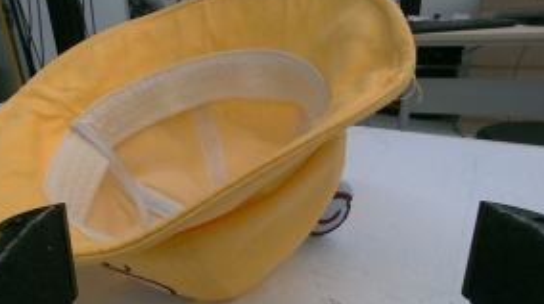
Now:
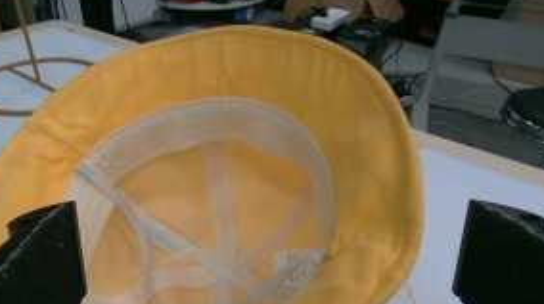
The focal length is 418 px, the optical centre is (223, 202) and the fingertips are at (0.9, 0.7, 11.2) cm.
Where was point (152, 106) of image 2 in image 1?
[142, 71]
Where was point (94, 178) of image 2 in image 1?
[89, 135]
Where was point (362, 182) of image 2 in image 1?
[349, 48]
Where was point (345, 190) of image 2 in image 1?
[335, 63]
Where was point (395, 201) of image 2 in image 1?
[383, 44]
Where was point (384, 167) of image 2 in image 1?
[367, 28]
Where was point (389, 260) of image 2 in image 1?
[389, 73]
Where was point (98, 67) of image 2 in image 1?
[89, 42]
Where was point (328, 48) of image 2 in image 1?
out of view
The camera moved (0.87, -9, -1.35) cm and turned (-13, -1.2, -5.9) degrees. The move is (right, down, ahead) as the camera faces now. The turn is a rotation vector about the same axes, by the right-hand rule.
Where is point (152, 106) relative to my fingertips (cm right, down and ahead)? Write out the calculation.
Match in image 1: (142, 71)
Lens distortion: small
With the camera's turn undone = (142, 71) rotated by (13, 1.2, 5.9) degrees = (163, -51)
Parallax in y = -51 - 106 = -157 px
Pixels from centre = -51 - 202 = -253 px
Depth = (focal length · move down - pixels from centre · move ahead) / parallax = (418 · (-9) - (-253) · (-1.35)) / (-157) = (-3762 - 341.55) / (-157) = -4103.55 / (-157) = 26.1 cm
Right of the camera = (x - centre x) · depth / focal length = (152 - 223) · 26.1 / 418 = -4.4 cm
Down from the camera = (y - centre y) · depth / focal length = (106 - 202) · 26.1 / 418 = -6.0 cm
From the fingertips = (right, down, depth) - fingertips = (-4.4, -6.0, 26.1) - (0.9, 0.7, 11.2) = (-5.3, -6.7, 14.9) cm
Between the fingers? no
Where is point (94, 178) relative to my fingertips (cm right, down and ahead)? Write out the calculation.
Match in image 1: (89, 135)
Lens distortion: small
With the camera's turn undone = (89, 135) rotated by (13, 1.2, 5.9) degrees = (103, 19)
Parallax in y = 19 - 178 = -159 px
Pixels from centre = 19 - 202 = -183 px
Depth = (focal length · move down - pixels from centre · move ahead) / parallax = (418 · (-9) - (-183) · (-1.35)) / (-159) = (-3762 - 247.05) / (-159) = -4009.05 / (-159) = 25.2 cm
Right of the camera = (x - centre x) · depth / focal length = (94 - 223) · 25.2 / 418 = -7.8 cm
Down from the camera = (y - centre y) · depth / focal length = (178 - 202) · 25.2 / 418 = -1.4 cm
From the fingertips = (right, down, depth) - fingertips = (-7.8, -1.4, 25.2) - (0.9, 0.7, 11.2) = (-8.7, -2.1, 14.0) cm
Between the fingers? no
